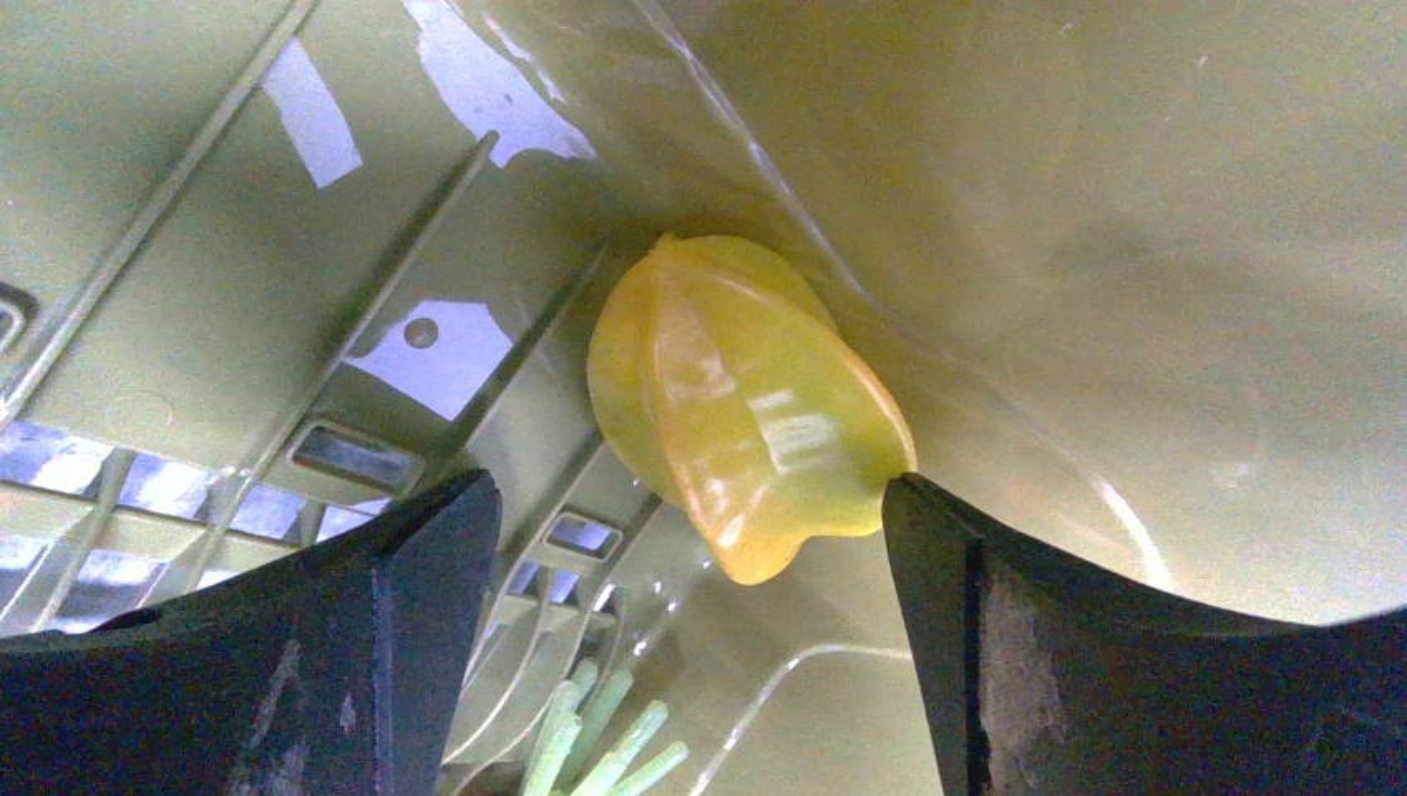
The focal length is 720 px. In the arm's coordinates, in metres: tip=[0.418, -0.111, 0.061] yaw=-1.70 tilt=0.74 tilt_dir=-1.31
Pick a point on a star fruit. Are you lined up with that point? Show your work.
Star fruit: pixel (745, 417)
Where the gripper would land if it went straight down: (688, 485)
Offset right in the picture ≈ 0.002 m
Offset up in the picture ≈ 0.025 m
Picture right, in the arm's axes = (cos(yaw), sin(yaw)) = (cos(-1.70), sin(-1.70)) = (-0.129, -0.992)
Picture up, in the arm's axes = (-sin(yaw), cos(yaw)) = (0.992, -0.129)
Move = offset right × picture right + offset up × picture up = 0.002 × (-0.129, -0.992) + 0.025 × (0.992, -0.129) = (0.025, -0.005) m
Target = tip + move = (0.418, -0.111) + (0.025, -0.005) = (0.443, -0.116) m
Distance to move = √(0.025² + (-0.005)²) = 0.025 m
Lined up (within 0.02 m)? 0.025 ≥ 0.02, so no
